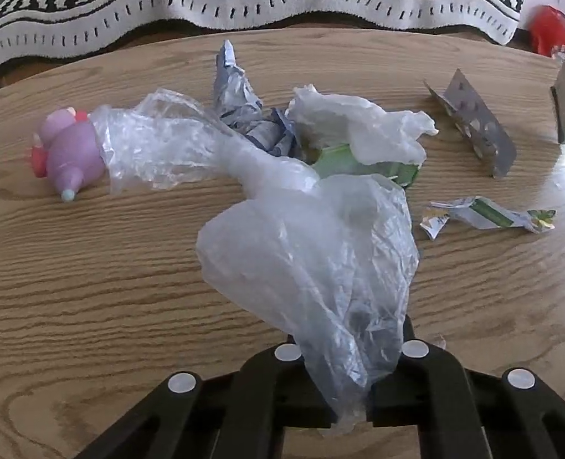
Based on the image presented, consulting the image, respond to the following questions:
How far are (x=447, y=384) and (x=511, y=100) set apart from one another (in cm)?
34.5

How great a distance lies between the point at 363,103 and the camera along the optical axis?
180mm

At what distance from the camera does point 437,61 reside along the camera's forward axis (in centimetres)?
32.1

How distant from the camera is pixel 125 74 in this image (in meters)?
0.295

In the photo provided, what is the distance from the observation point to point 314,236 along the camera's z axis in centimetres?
9.2

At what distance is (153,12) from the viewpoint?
24.89 inches

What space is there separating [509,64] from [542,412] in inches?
18.16

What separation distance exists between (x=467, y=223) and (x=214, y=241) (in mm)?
160

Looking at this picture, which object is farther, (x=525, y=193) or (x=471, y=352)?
(x=525, y=193)

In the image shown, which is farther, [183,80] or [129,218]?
[183,80]

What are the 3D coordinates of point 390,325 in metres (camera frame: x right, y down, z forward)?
(0.027, 0.026, 0.084)

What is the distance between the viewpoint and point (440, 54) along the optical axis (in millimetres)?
333

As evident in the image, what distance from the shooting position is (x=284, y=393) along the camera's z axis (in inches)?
3.01

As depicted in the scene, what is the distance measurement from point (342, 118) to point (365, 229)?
10.6 cm

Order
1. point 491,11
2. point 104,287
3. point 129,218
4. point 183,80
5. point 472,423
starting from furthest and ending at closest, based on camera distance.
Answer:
point 491,11 → point 183,80 → point 129,218 → point 104,287 → point 472,423

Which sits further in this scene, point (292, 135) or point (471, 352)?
point (292, 135)

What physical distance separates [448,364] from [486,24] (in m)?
1.073

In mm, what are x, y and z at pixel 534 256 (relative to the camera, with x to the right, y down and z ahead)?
(158, 21, 174)

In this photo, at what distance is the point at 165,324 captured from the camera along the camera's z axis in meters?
0.158

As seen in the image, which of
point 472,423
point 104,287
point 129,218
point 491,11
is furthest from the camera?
point 491,11

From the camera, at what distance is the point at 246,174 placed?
12.4 centimetres

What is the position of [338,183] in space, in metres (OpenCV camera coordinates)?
(0.018, -0.014, 0.106)

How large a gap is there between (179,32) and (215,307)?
2.433ft
